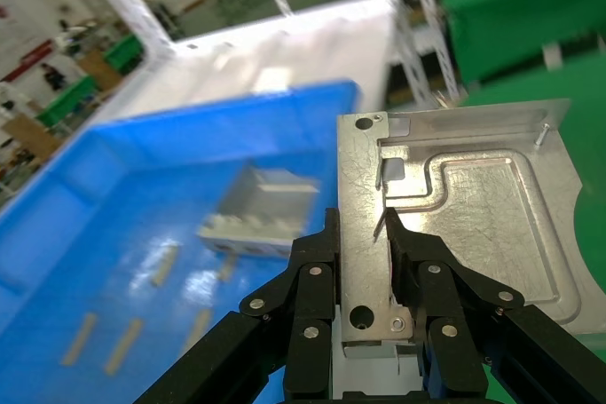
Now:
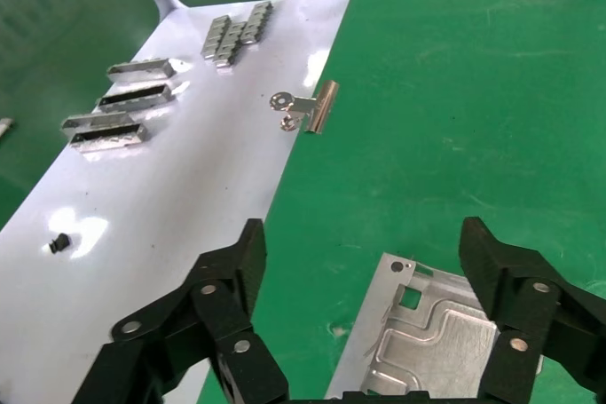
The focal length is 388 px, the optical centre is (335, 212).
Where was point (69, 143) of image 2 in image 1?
hidden
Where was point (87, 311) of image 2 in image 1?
out of view
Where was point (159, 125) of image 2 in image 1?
hidden
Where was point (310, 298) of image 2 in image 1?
out of view
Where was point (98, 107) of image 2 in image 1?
hidden
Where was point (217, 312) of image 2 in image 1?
on the gripper
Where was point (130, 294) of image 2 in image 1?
out of view
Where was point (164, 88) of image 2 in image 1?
hidden
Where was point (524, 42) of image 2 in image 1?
out of view
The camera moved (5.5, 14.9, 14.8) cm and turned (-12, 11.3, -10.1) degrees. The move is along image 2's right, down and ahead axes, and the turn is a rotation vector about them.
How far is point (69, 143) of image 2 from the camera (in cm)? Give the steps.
Same point in image 1: hidden, so can't triangulate
Depth by eye ≈ 61.3 cm
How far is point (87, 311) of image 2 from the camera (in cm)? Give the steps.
Same point in image 1: out of view, so can't triangulate
Depth by eye ≈ 46.0 cm
